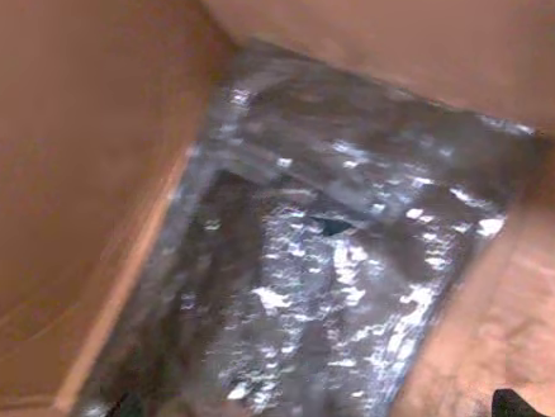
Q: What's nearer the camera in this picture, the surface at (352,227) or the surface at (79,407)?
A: It's the surface at (352,227).
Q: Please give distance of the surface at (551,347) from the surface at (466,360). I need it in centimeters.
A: About 3.5 cm.
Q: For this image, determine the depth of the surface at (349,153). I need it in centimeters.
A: I'd estimate 24.7 cm.
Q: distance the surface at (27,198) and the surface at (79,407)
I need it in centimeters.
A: I get 12.3 cm.
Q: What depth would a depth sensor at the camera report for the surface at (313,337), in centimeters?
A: 22.9 cm or so.
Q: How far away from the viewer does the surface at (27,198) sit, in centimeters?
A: Depth: 22.1 cm.
